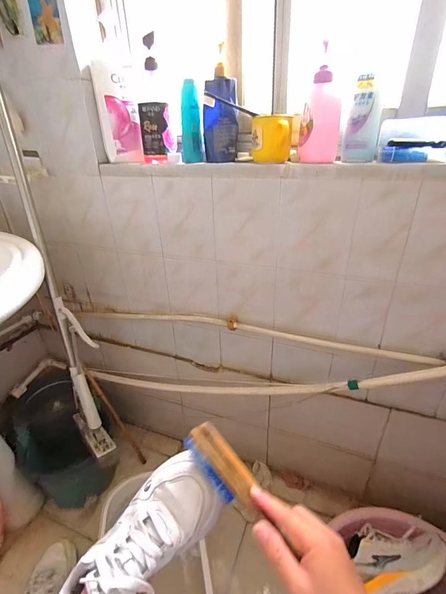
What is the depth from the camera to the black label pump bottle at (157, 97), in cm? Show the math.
Edge pixels: (143, 35), (165, 163)
Physical size across the line of sight: about 28.9 cm
Size in pixels = sqrt((165 - 143)^2 + (163 - 35)^2) = 130 px
Focal length: about 310 px
Distance from the camera = focal length * physical size / size in pixels = 310 * 28.9 / 130 = 68.9 cm
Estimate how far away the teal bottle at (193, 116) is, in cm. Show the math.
Edge pixels: (191, 79), (193, 163)
Physical size across the line of sight: about 18.5 cm
Size in pixels = sqrt((193 - 191)^2 + (163 - 79)^2) = 84 px
Distance from the camera = focal length * physical size / size in pixels = 310 * 18.5 / 84 = 68.3 cm
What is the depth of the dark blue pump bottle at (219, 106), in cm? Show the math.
Edge pixels: (221, 61), (220, 163)
Physical size across the line of sight: about 21.3 cm
Size in pixels = sqrt((221 - 220)^2 + (163 - 61)^2) = 102 px
Distance from the camera = focal length * physical size / size in pixels = 310 * 21.3 / 102 = 64.7 cm
